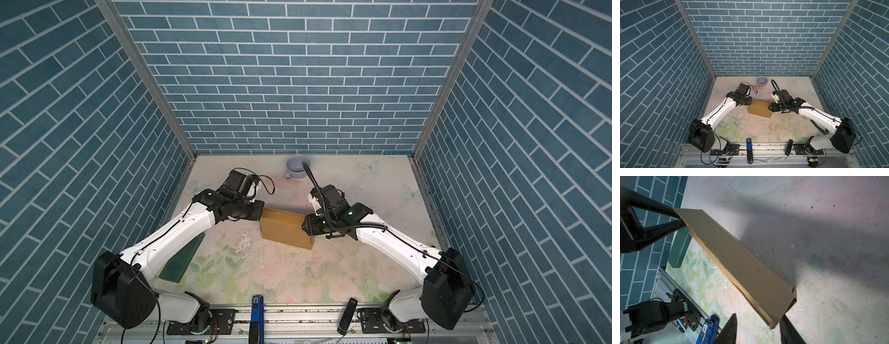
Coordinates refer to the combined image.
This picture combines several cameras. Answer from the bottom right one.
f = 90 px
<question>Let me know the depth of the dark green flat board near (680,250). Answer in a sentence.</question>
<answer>Relative to the camera, the dark green flat board near (680,250) sits at a depth of 41.0cm.</answer>
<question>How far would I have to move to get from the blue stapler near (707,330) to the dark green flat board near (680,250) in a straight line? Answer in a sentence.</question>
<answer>In the real scene, the blue stapler near (707,330) and the dark green flat board near (680,250) are separated by 32.6cm, point to point.</answer>
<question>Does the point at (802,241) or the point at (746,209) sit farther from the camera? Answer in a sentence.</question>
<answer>As for the point at (802,241) and the point at (746,209), the farther away is the point at (746,209).</answer>
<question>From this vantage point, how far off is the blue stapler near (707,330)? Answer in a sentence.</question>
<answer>The z-distance from the camera to the blue stapler near (707,330) is 29.0cm.</answer>
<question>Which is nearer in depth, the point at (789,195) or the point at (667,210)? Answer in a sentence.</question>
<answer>In this photo, of the point at (789,195) and the point at (667,210), the one closer to the camera is the point at (667,210).</answer>
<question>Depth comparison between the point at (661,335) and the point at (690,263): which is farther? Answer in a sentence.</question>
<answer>Of the point at (661,335) and the point at (690,263), the more remote from the camera is the point at (661,335).</answer>
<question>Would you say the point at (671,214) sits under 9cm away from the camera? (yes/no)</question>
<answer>No.</answer>
